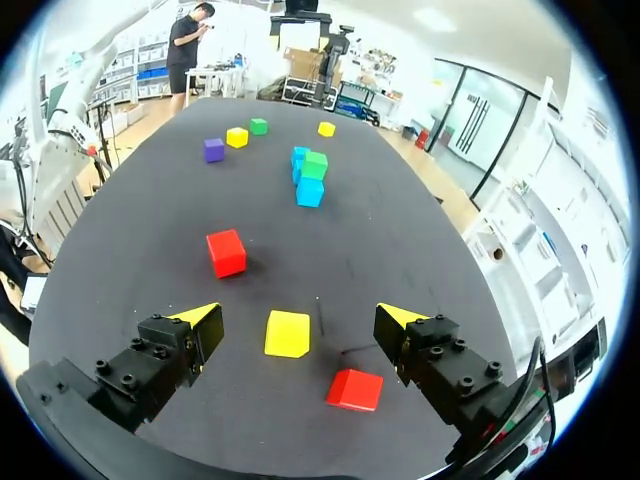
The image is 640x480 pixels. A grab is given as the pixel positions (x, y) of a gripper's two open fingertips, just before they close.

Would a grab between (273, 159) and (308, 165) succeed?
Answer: No

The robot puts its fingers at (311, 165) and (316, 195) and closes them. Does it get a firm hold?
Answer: Yes

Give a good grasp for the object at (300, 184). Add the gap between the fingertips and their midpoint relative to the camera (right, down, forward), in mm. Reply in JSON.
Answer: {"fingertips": [[292, 176], [328, 181]], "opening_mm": 52, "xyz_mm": [6, -75, 285]}

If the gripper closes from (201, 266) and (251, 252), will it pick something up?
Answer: Yes

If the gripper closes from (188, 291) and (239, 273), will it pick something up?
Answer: No

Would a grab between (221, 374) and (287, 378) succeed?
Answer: No

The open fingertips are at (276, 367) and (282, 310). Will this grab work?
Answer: Yes

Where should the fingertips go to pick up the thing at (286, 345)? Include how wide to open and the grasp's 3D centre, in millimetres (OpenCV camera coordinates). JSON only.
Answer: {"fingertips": [[252, 334], [314, 342]], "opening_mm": 52, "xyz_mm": [-18, 87, 156]}

